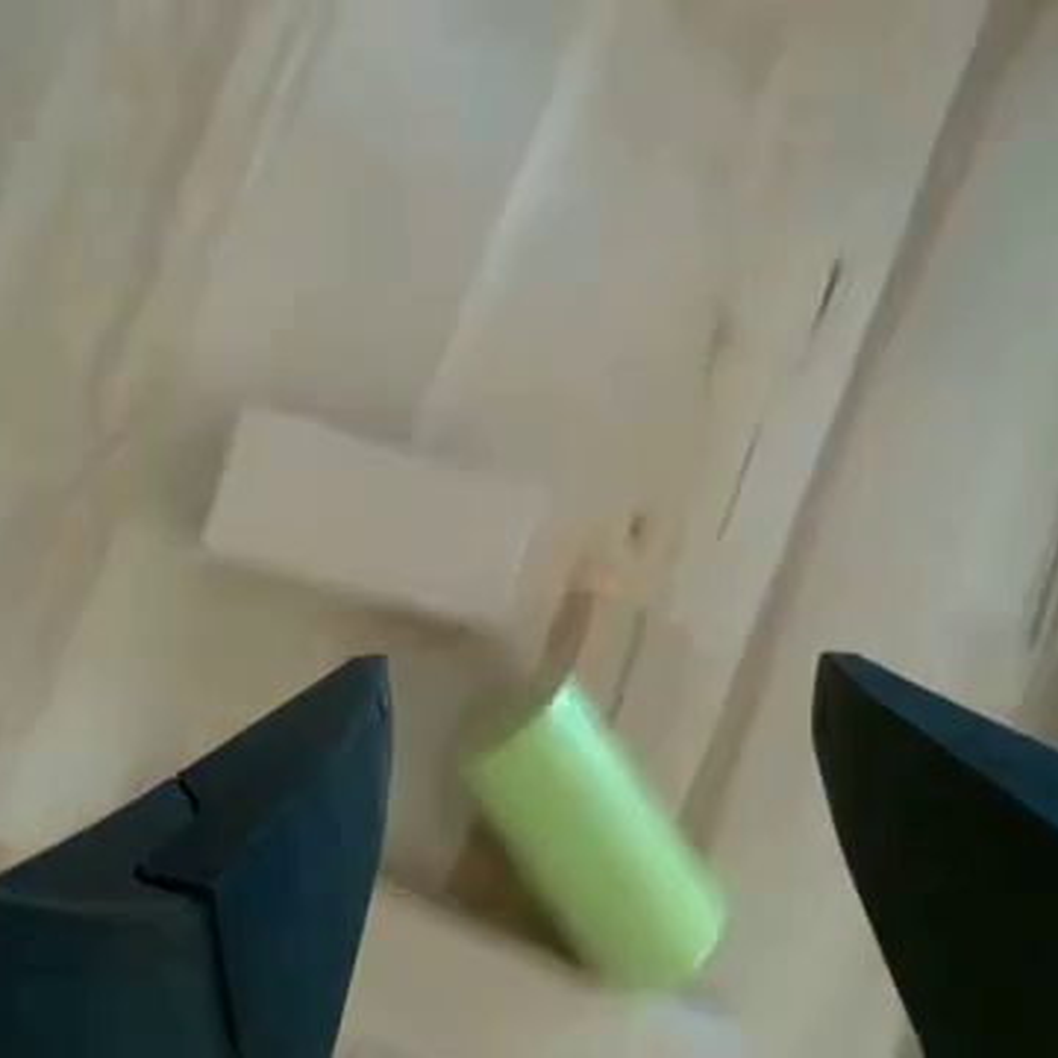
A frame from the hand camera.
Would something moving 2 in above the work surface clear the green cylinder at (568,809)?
yes
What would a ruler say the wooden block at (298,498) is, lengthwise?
~2.4 in
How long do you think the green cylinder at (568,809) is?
~2.3 in
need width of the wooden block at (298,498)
~1.1 in
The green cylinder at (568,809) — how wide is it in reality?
~1.2 in
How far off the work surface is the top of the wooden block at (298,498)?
~0.6 in
